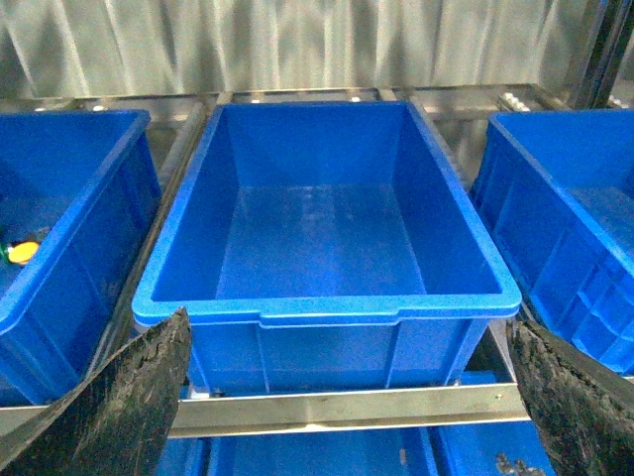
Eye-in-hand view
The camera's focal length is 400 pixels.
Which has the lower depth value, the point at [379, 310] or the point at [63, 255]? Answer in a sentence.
Of the point at [379, 310] and the point at [63, 255], the lower depth value goes to the point at [379, 310].
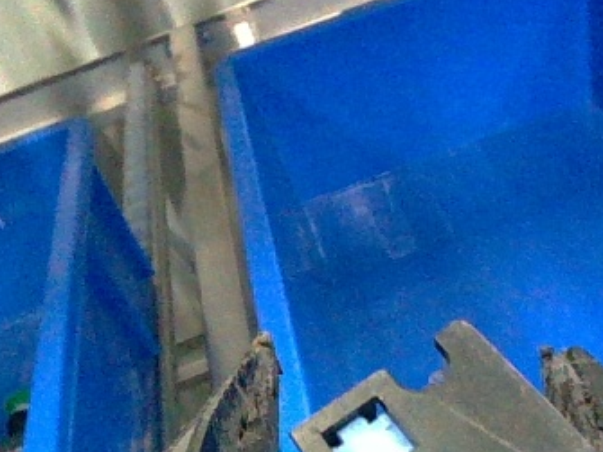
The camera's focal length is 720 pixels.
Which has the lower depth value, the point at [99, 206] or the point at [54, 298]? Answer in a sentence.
Of the point at [99, 206] and the point at [54, 298], the lower depth value goes to the point at [54, 298].
